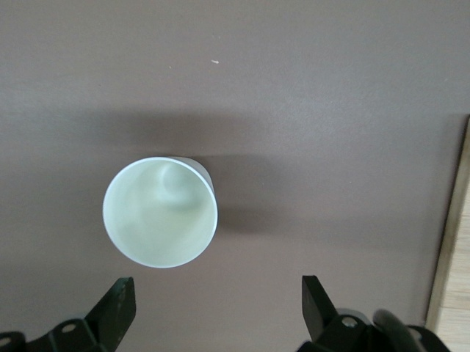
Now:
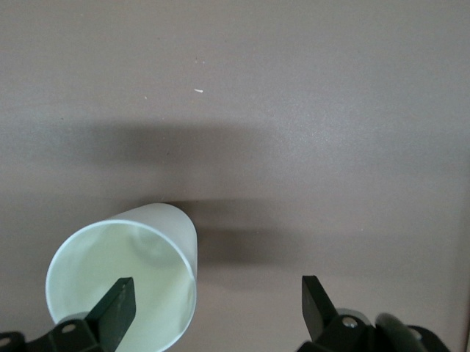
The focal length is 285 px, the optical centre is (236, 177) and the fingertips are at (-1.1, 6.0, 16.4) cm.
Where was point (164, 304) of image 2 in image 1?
[187, 235]
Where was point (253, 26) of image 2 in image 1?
[262, 6]
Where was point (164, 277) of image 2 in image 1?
[185, 219]
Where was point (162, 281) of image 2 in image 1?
[184, 222]
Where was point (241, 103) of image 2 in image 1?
[251, 72]
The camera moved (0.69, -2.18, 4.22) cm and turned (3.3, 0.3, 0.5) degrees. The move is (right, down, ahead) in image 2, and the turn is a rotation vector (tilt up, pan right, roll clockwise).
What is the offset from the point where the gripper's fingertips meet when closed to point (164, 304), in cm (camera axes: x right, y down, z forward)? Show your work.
Match in image 1: (187, 235)
Lens distortion: small
With the camera's turn undone = (187, 235) rotated by (-3.3, -0.3, -0.5) degrees = (185, 253)
Parallax in y = 253 - 304 = -51 px
Pixels from centre = 253 - 177 = 76 px
Depth = (focal length * move down - pixels from centre * move ahead) / parallax = (285 * (-2.18) - 76 * 4.22) / (-51) = (-621.3 - 320.72) / (-51) = -942.02 / (-51) = 18.5 cm
Right of the camera ≈ -4.7 cm
Down from the camera ≈ 8.4 cm
Offset = (right, down, depth) - fingertips = (-4.7, 8.4, 18.5) - (-1.1, 6.0, 16.4) = (-3.6, 2.4, 2.1) cm
Between the fingers? no
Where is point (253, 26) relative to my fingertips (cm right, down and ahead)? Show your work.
Match in image 1: (262, 6)
Lens distortion: small
With the camera's turn undone = (262, 6) rotated by (-3.3, -0.3, -0.5) degrees = (258, 27)
Parallax in x = 258 - 253 = 5 px, too small to triangulate
Depth ≈ 20.1 cm
Right of the camera = (x - centre x) * depth / focal length = (253 - 236) * 20.1 / 285 = 1.2 cm
Down from the camera = (y - centre y) * depth / focal length = (26 - 177) * 20.1 / 285 = -10.6 cm
Offset = (right, down, depth) - fingertips = (1.2, -10.6, 20.1) - (-1.1, 6.0, 16.4) = (2.3, -16.6, 3.7) cm
Between the fingers? no
